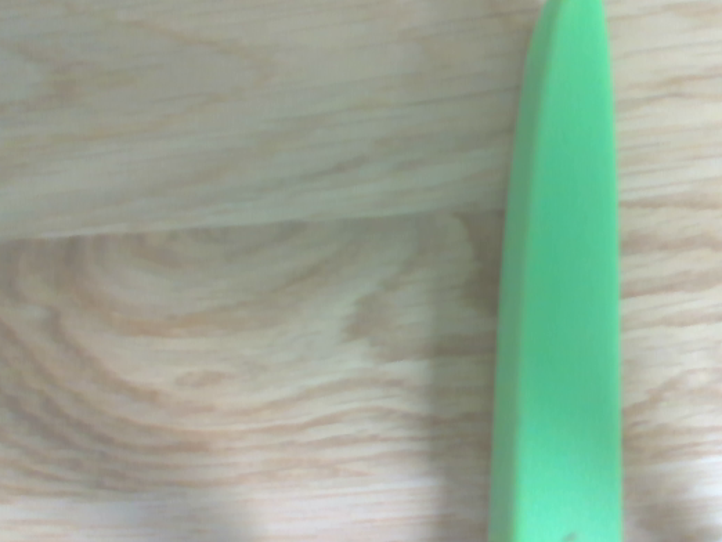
Question: Let me know the depth of point (381, 412). Give it in cm.
Answer: 16.1 cm

Question: Let me know the depth of point (82, 174). Give it in cm.
Answer: 16.4 cm

Question: Let me know the depth of point (58, 393). Give it in cm.
Answer: 16.3 cm

Question: Let me know the depth of point (64, 73). Give it in cm.
Answer: 16.5 cm

Question: Let me know the depth of point (192, 403). Give it in cm.
Answer: 16.2 cm

Question: Let me know the depth of point (714, 404). Give it in cm.
Answer: 16.0 cm

Question: Now find how far point (288, 520) is from point (381, 412). Give it in cm.
Answer: 2.7 cm

